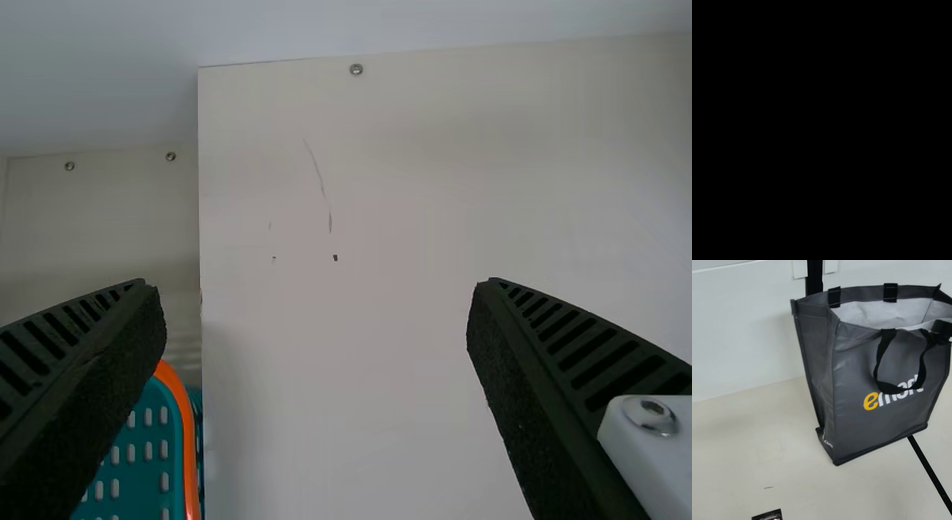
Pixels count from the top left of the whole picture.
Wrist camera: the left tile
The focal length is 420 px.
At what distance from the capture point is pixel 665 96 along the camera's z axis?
46.1 centimetres

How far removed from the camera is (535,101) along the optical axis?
0.459m

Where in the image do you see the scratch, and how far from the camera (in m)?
(317,170), 0.435 m

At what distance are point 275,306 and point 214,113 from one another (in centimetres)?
22.1

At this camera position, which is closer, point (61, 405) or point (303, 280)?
point (61, 405)

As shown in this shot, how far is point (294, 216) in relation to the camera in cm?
42.0

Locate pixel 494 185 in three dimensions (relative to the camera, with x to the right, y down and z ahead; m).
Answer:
(0.152, -0.070, 0.432)

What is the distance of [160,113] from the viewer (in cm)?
53.8

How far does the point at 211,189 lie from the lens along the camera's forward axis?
16.84 inches

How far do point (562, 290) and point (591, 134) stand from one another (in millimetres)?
177

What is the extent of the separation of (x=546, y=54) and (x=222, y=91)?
0.367 metres

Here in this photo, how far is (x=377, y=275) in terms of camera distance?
40.5cm

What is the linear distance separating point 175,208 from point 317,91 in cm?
26.7

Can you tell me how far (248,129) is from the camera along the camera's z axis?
0.447 m

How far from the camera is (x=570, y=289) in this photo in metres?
0.403

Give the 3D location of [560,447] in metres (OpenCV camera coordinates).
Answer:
(0.035, 0.031, 0.067)

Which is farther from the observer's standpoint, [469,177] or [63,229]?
[63,229]

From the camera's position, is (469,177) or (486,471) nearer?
(486,471)
